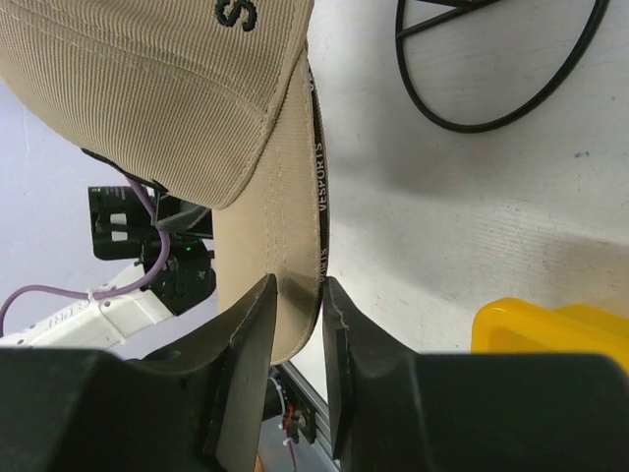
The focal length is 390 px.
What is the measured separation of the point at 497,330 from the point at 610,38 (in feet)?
0.467

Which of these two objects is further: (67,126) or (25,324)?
(25,324)

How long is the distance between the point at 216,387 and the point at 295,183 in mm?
89

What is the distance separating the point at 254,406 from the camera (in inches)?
4.06

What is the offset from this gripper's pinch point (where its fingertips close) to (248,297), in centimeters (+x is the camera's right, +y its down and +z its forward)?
(-1.4, 0.0, -3.1)

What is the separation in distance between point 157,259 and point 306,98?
0.315m

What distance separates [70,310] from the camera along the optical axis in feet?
1.363

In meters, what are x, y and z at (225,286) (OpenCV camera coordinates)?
(-0.045, 0.023, 0.195)

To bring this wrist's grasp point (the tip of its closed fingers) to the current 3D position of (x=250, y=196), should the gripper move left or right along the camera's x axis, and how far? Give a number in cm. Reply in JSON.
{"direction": "left", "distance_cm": 2.0}

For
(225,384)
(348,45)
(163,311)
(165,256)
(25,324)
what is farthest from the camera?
(25,324)

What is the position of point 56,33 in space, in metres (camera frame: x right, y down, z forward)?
(-0.085, -0.068, 0.125)

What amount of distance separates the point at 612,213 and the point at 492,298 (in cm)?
9.1

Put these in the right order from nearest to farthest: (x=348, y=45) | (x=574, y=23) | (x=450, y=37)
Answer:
(x=574, y=23) < (x=450, y=37) < (x=348, y=45)

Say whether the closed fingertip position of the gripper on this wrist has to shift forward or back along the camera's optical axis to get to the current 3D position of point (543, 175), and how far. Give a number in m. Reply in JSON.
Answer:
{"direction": "forward", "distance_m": 0.061}

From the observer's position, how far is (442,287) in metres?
0.295

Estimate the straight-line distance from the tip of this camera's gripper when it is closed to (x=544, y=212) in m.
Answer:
0.153

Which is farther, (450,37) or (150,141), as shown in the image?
(450,37)

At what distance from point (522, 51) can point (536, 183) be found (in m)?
0.072

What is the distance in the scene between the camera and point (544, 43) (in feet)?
0.646

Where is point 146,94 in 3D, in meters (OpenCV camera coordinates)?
(-0.059, -0.051, 0.134)

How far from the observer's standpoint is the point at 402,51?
0.937 ft

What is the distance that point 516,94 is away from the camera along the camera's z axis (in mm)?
215

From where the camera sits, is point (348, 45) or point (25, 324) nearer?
point (348, 45)

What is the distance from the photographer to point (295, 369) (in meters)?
0.611

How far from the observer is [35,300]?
72.3 cm

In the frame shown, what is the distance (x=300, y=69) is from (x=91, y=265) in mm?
776

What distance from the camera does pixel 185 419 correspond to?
0.180ft
